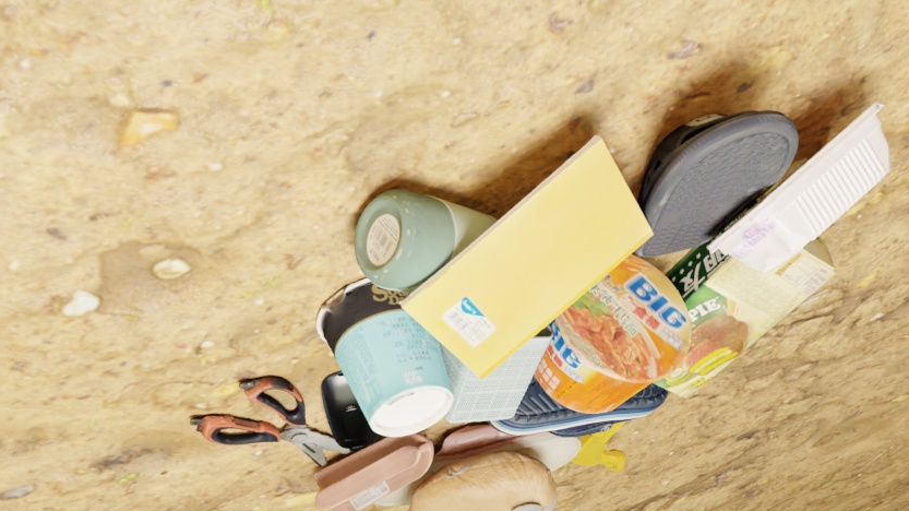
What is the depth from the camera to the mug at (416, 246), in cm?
83.9
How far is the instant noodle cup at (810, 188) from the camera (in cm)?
93.0
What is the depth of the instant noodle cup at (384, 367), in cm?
92.0
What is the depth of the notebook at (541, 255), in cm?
84.6
